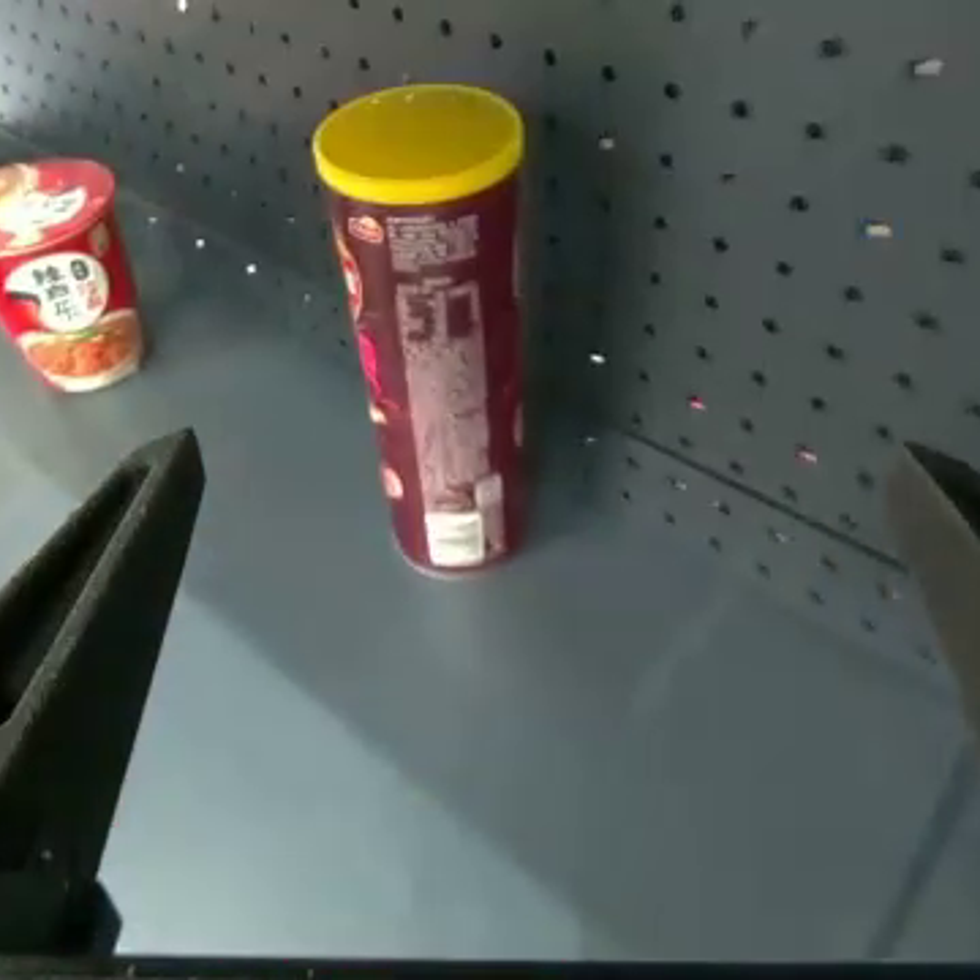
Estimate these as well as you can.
Looking at the can, how wide is it? Answer: about 0.065 m
Depth to the can, please. Answer: about 0.332 m
